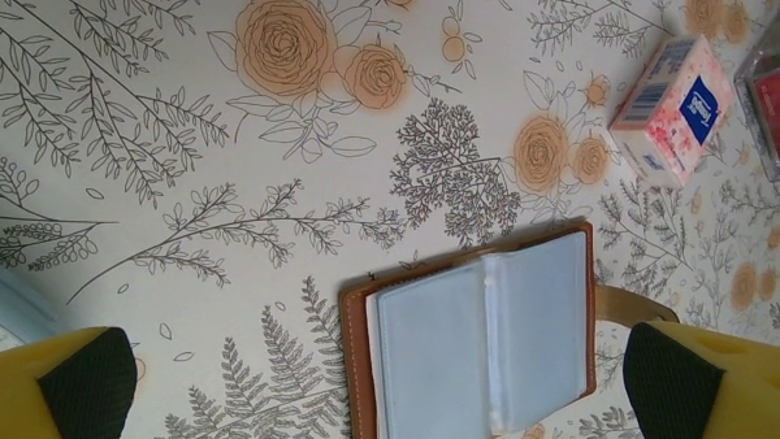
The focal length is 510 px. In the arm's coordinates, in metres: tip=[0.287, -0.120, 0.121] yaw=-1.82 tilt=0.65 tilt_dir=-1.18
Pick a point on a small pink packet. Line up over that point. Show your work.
Small pink packet: at (672, 108)
Going straight down, the gripper lands at: (224, 238)
Offset right in the image: about 0.237 m
Offset up in the image: about 0.046 m
Image right, in the arm's axes = (cos(yaw), sin(yaw)) = (cos(-1.82), sin(-1.82)) = (-0.247, -0.969)
Image up, in the arm's axes = (-sin(yaw), cos(yaw)) = (0.969, -0.247)
Move = offset right * image right + offset up * image up = 0.237 * (-0.247, -0.969) + 0.046 * (0.969, -0.247) = (-0.014, -0.241) m
New position = tip + move = (0.287, -0.120) + (-0.014, -0.241) = (0.273, -0.361) m
Length of the move = sqrt((-0.014)^2 + (-0.241)^2) = 0.241 m
Lined up to begin with (within 0.02 m)? 0.241 >= 0.02, so no
